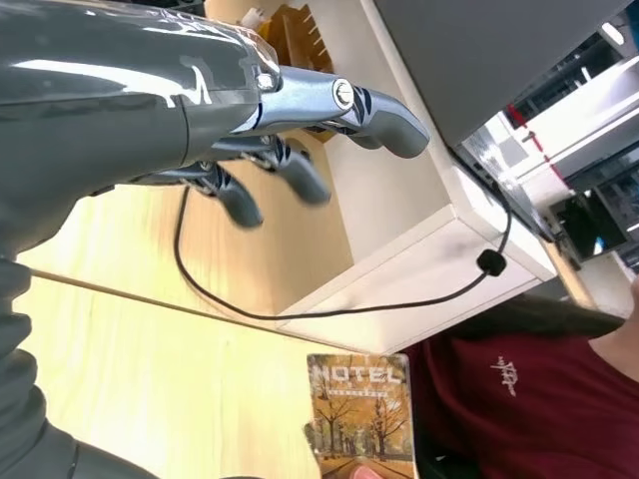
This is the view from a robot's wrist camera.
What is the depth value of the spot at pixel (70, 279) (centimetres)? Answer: Roughly 33.7 cm.
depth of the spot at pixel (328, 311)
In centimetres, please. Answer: The depth is 47.1 cm.
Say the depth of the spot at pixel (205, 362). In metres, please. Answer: I'd estimate 0.387 m.
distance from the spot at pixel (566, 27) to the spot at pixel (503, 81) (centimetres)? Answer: roughly 5.2 cm
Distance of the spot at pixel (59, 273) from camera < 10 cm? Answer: No.
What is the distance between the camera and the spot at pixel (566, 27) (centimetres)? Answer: That's 30.3 cm.
